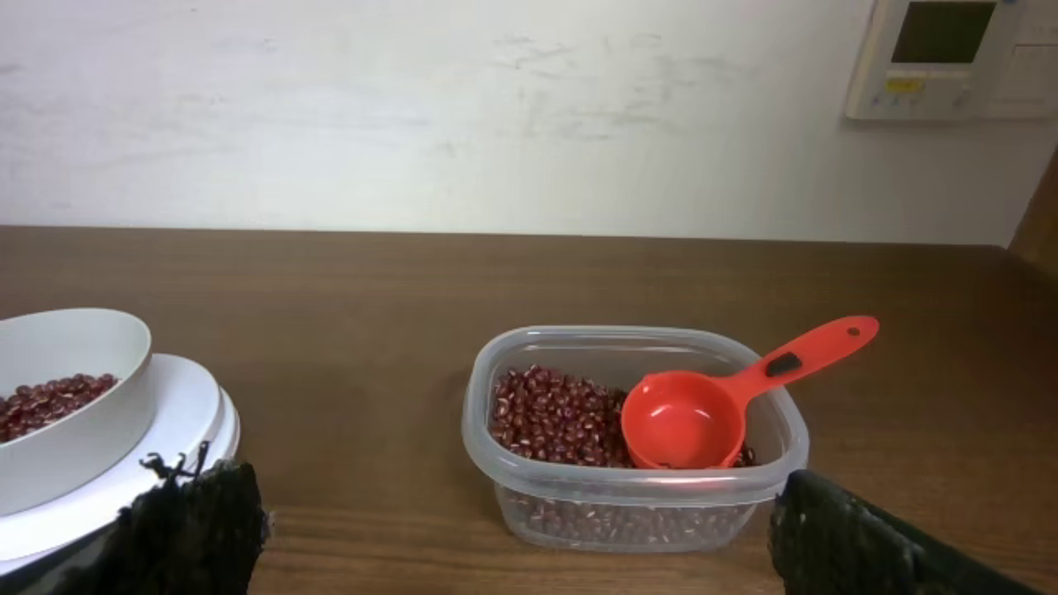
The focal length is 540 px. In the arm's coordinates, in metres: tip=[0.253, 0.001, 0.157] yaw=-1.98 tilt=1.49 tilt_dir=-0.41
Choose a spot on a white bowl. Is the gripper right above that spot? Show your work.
White bowl: at (60, 344)
Spot straight below the gripper: below the image
Gap right in the image ≈ -0.271 m
Gap up in the image ≈ 0.189 m
Image right, in the arm's axes = (cos(yaw), sin(yaw)) = (cos(-1.98), sin(-1.98)) = (-0.398, -0.917)
Image up, in the arm's axes = (-sin(yaw), cos(yaw)) = (0.917, -0.398)
Move = gap right * image right + gap up * image up = -0.271 * (-0.398, -0.917) + 0.189 * (0.917, -0.398) = (0.281, 0.173) m
New position = tip + move = (0.253, 0.001) + (0.281, 0.173) = (0.534, 0.174) m
Length of the move = sqrt(0.281^2 + 0.173^2) = 0.330 m
Lined up (within 0.02 m)? 0.330 >= 0.02, so no
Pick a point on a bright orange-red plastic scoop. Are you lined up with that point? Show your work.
Bright orange-red plastic scoop: at (685, 405)
Spot straight below the gripper: below the image
Gap right in the image ≈ 0.087 m
Gap up in the image ≈ 0.156 m
Image right, in the arm's axes = (cos(yaw), sin(yaw)) = (cos(-1.98), sin(-1.98)) = (-0.398, -0.917)
Image up, in the arm's axes = (-sin(yaw), cos(yaw)) = (0.917, -0.398)
Move = gap right * image right + gap up * image up = 0.087 * (-0.398, -0.917) + 0.156 * (0.917, -0.398) = (0.108, -0.142) m
New position = tip + move = (0.253, 0.001) + (0.108, -0.142) = (0.361, -0.141) m
Length of the move = sqrt(0.108^2 + (-0.142)^2) = 0.178 m
Lined up (within 0.02 m)? 0.178 >= 0.02, so no
